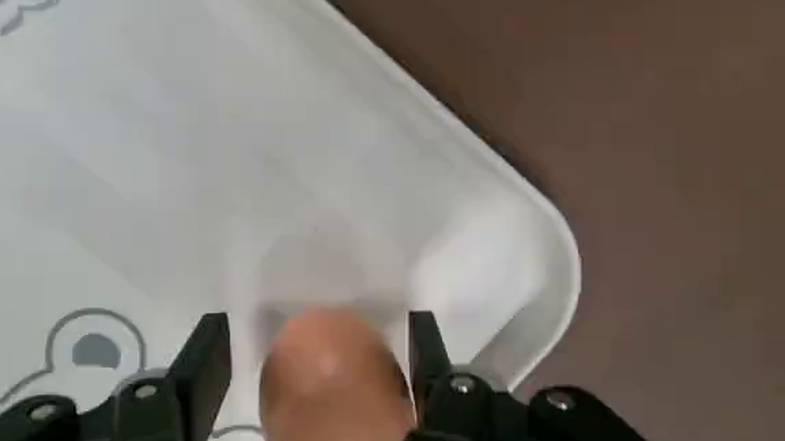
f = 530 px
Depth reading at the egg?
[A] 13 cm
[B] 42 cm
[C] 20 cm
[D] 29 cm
[A] 13 cm

